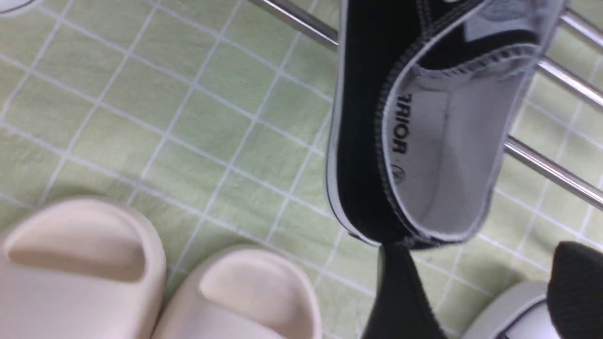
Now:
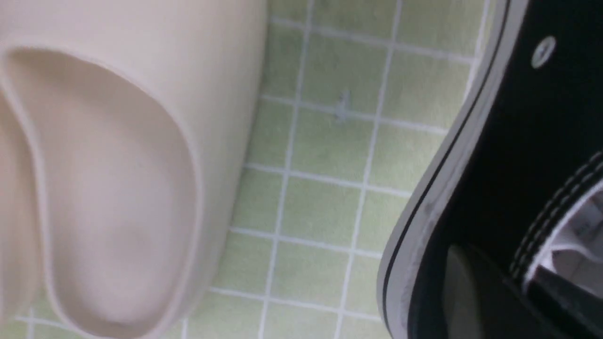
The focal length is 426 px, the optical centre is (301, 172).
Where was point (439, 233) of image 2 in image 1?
moved
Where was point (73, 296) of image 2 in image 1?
out of view
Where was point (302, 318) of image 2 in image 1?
out of view
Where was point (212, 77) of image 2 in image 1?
out of view
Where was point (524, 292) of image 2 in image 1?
on the gripper
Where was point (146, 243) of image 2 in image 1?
out of view
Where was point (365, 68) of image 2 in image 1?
out of view
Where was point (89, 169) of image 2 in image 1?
out of view
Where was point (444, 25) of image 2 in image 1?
out of view
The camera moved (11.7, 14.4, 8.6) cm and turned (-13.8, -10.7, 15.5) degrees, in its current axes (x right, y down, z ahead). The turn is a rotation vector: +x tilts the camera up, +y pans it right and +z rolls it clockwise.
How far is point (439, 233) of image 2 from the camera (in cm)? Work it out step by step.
In image 1: it moved, so can't triangulate
Depth by eye ≈ 11.2 cm
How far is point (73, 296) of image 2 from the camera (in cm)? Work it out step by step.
In image 1: out of view, so can't triangulate
Depth by eye ≈ 25.3 cm
